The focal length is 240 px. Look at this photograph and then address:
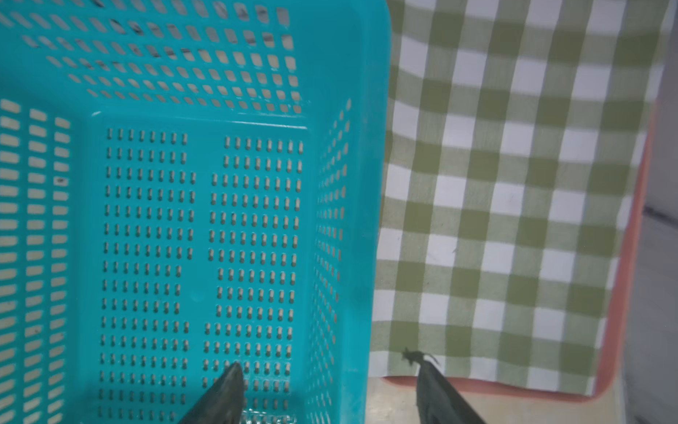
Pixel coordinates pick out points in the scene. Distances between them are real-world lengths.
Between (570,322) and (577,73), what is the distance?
18.7cm

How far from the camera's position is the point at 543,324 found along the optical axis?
0.672 ft

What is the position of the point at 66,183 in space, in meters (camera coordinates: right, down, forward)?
(-0.212, -0.021, 0.185)

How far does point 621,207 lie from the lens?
202 millimetres

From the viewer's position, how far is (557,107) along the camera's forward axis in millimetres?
203

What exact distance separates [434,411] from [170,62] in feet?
0.706

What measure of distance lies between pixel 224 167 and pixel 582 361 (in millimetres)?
338

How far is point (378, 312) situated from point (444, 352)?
6.6cm

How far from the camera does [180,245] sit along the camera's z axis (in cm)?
20.4

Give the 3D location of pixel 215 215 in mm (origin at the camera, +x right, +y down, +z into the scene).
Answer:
(-105, 4, 206)

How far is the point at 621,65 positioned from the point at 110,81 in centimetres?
38.1

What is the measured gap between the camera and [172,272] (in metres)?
0.203

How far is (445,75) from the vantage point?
0.200 meters

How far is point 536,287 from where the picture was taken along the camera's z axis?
20.6cm

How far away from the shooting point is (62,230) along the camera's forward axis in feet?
0.598

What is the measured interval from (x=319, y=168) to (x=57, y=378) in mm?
259

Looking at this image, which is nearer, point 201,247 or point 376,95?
point 376,95

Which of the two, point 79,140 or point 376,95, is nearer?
point 376,95

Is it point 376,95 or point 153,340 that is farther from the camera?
point 153,340

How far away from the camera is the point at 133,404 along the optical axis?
19.7cm

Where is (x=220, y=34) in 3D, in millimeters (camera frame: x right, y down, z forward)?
(-65, -91, 138)
